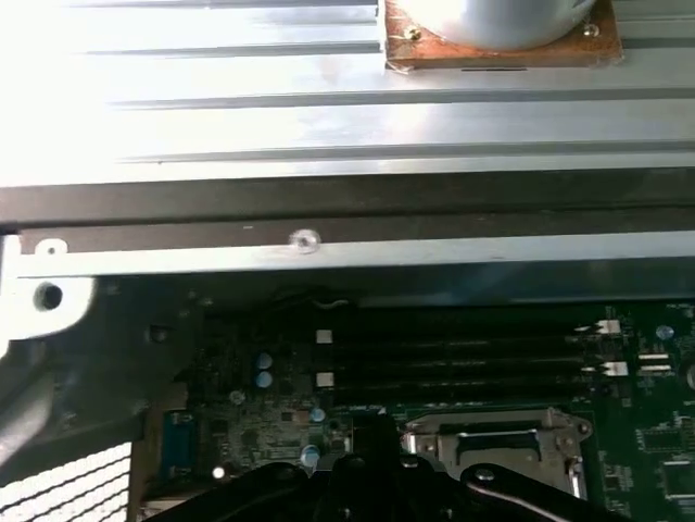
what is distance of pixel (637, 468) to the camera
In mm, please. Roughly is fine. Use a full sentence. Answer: The camera is separated from pixel (637, 468) by 213 millimeters.
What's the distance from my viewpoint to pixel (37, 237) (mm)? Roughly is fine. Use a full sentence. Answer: Along the camera's viewing axis, pixel (37, 237) is 84 millimeters out.
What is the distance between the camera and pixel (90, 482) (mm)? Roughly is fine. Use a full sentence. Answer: Pixel (90, 482) is at a depth of 150 millimeters.
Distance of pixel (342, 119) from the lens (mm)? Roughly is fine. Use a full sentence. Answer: Looking through the camera, pixel (342, 119) is about 281 millimeters away.
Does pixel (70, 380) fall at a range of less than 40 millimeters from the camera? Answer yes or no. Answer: no
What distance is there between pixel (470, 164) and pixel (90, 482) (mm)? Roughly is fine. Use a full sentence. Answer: The real-world distance between pixel (470, 164) and pixel (90, 482) is approximately 254 millimeters.
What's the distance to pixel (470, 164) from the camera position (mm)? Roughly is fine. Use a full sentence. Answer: From the viewpoint of this photo, pixel (470, 164) is 276 millimeters away.
